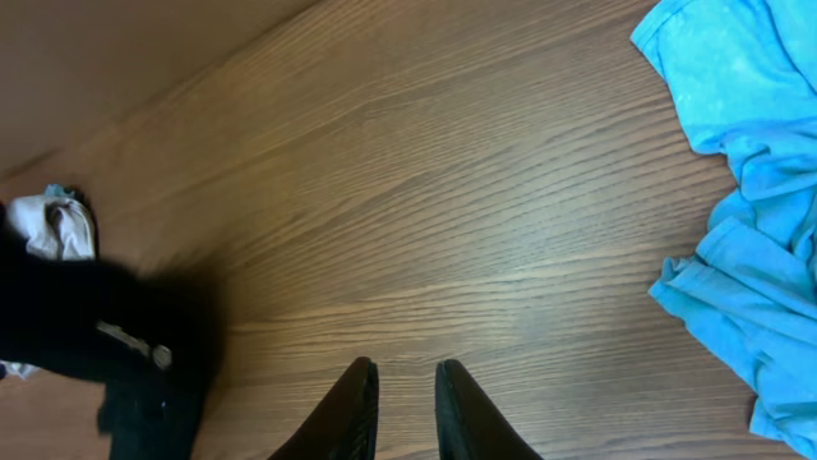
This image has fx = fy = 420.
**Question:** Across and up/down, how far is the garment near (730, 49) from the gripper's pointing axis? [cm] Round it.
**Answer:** Right by 26 cm, up by 7 cm.

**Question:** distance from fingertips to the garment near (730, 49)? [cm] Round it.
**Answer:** Roughly 39 cm.

